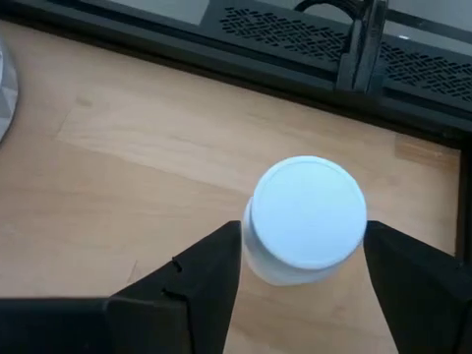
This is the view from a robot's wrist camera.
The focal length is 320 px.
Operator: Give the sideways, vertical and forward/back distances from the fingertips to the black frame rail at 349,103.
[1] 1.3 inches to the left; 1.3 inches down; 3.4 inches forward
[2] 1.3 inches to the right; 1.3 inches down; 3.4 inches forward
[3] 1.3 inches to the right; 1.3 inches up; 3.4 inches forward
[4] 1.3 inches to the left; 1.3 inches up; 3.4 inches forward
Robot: [3] 1.3 inches to the right; 1.3 inches up; 3.4 inches forward
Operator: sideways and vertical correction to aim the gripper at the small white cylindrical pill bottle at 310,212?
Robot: 0.1 inches to the right; 0.5 inches up
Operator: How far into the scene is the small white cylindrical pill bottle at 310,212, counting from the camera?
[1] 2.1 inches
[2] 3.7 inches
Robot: [2] 3.7 inches
